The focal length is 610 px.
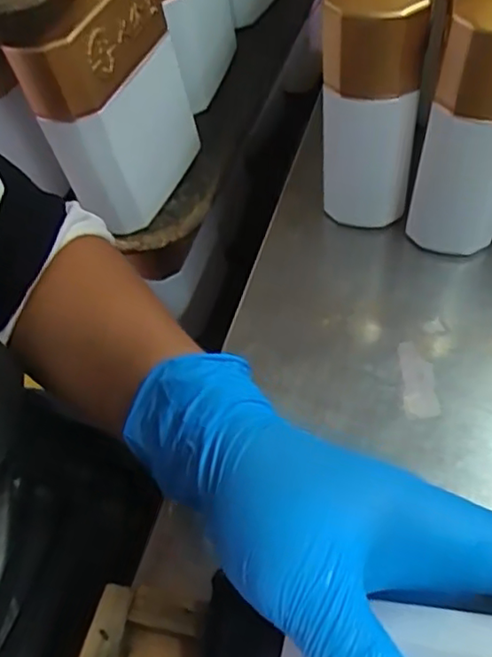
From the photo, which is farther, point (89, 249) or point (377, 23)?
point (89, 249)

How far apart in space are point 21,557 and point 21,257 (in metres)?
0.160

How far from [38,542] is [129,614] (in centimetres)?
10.6

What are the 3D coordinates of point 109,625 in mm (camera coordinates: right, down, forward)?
(-55, 120, 241)

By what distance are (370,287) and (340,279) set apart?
19mm

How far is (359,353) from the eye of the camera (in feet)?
1.146

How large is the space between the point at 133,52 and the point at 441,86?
7.40 inches

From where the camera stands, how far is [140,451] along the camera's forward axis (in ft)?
0.808

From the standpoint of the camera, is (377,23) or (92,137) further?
(92,137)

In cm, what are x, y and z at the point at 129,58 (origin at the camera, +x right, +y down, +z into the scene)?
(-7.1, -16.4, 38.8)

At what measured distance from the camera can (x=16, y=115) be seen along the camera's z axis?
41.3 cm

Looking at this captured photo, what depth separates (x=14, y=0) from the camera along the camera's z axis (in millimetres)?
289

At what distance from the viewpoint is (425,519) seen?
174 millimetres

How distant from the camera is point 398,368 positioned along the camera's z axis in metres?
0.340

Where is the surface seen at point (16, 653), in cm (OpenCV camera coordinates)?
(-11.1, 15.7, 28.8)

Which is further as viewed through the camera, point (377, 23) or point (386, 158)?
point (386, 158)

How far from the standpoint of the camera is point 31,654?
291 mm

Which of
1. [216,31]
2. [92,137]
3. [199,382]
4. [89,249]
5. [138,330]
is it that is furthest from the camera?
[216,31]

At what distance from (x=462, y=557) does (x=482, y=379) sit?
18.2 cm

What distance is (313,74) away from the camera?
767 millimetres

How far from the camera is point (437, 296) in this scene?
0.365 meters

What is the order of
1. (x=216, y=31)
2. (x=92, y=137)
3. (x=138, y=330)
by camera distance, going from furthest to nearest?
(x=216, y=31), (x=92, y=137), (x=138, y=330)

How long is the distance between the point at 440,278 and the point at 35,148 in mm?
280
